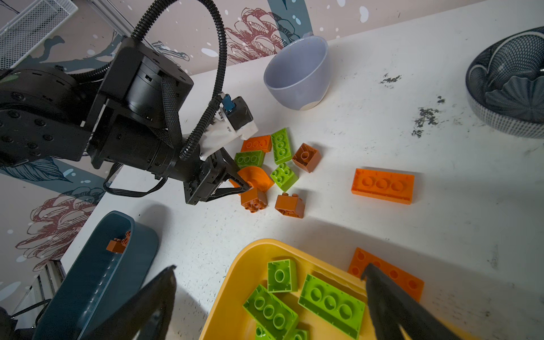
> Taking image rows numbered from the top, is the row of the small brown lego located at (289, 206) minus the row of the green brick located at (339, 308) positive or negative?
Negative
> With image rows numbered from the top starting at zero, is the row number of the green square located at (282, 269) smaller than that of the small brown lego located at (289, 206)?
No
